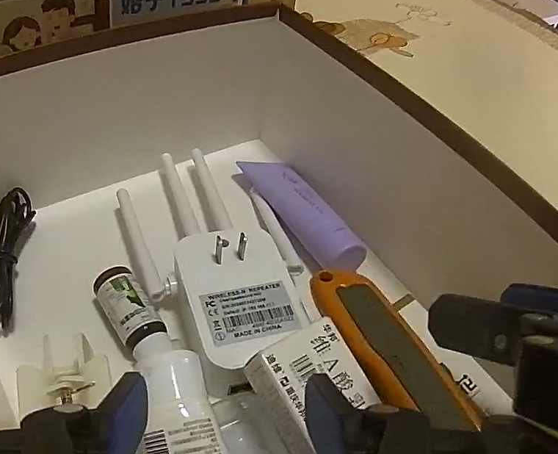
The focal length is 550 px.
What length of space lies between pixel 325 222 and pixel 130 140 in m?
0.138

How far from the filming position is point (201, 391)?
0.213 m

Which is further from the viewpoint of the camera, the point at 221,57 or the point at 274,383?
the point at 221,57

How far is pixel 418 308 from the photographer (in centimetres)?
28.9

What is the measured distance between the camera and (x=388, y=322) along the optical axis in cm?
25.1

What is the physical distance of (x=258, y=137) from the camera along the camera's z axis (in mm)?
420

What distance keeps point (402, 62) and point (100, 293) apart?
1.411 feet

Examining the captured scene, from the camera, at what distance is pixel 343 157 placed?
348 mm

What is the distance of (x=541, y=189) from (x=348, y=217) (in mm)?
217

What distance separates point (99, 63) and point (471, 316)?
0.243 meters

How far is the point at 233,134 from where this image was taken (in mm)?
403

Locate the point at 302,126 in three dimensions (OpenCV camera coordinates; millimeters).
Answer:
(16, -69, 372)

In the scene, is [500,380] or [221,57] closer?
[500,380]

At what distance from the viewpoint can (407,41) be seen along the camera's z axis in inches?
24.21

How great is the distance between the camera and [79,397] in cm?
21.2

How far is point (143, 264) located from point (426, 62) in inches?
16.68

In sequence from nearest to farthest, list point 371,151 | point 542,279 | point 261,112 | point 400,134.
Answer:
1. point 542,279
2. point 400,134
3. point 371,151
4. point 261,112

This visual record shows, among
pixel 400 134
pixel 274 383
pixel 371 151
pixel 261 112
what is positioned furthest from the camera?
pixel 261 112

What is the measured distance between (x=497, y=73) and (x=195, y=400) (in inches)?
22.05

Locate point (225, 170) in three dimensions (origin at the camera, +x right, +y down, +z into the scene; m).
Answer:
(-0.038, -0.041, 0.393)

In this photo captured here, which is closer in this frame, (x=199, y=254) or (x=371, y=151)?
(x=199, y=254)

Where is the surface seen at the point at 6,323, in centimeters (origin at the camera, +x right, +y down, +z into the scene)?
(-14.8, 5.2, 27.1)

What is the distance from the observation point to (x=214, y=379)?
255 mm
